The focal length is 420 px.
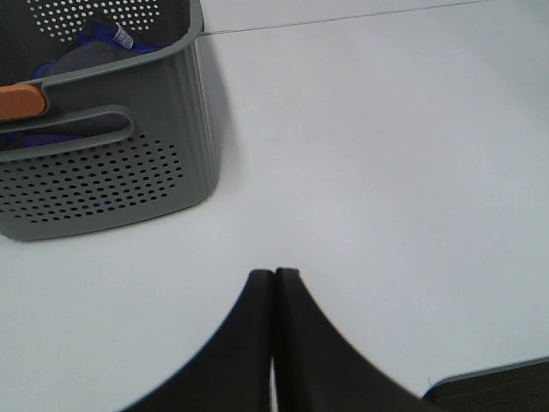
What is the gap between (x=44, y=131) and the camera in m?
0.32

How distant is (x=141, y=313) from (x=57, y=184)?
132mm

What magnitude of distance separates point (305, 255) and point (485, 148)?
0.804ft

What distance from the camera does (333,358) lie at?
0.245 ft

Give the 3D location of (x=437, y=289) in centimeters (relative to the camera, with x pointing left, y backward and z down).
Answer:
(-14.4, -37.3, 9.0)

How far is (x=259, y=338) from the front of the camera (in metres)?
0.08

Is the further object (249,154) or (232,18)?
(232,18)

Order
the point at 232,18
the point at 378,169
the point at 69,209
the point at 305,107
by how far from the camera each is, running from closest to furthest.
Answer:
1. the point at 69,209
2. the point at 378,169
3. the point at 305,107
4. the point at 232,18

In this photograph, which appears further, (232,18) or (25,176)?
(232,18)

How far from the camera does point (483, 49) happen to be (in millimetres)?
601

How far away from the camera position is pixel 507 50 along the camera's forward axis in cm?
59.7

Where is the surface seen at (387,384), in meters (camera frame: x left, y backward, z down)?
(-0.018, -0.067, 0.031)

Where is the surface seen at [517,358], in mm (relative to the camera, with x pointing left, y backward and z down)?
(-192, -335, 134)

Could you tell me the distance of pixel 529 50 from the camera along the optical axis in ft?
1.95

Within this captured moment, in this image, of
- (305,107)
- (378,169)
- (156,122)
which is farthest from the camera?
(305,107)

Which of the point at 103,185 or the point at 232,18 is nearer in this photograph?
the point at 103,185

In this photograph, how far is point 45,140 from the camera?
332 mm

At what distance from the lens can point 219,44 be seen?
2.081ft

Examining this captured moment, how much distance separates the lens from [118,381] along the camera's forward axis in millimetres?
338

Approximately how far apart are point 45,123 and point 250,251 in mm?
204

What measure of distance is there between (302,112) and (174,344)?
1.018 feet

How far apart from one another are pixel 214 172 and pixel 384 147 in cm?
19.7

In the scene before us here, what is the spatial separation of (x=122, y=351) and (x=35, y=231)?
149 mm
